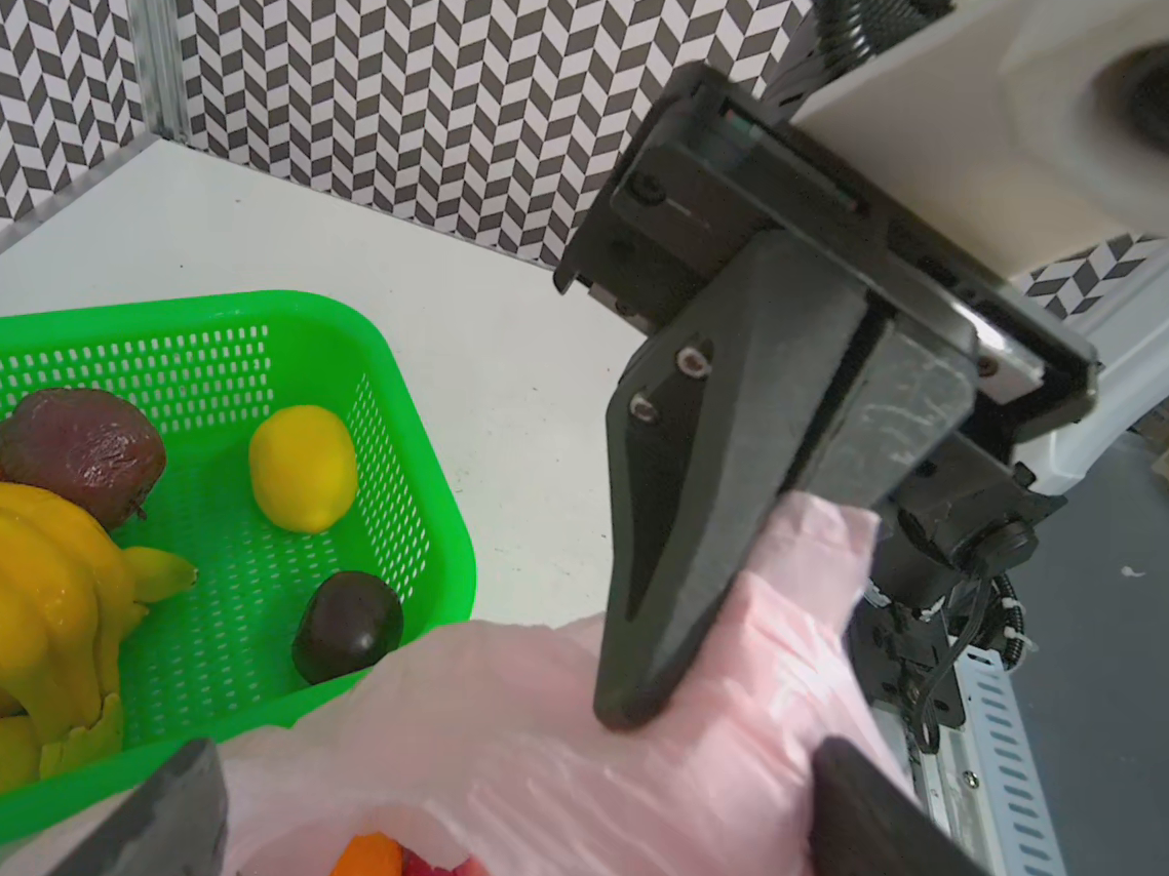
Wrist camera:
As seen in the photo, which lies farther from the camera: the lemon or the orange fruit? The lemon
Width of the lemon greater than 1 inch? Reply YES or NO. YES
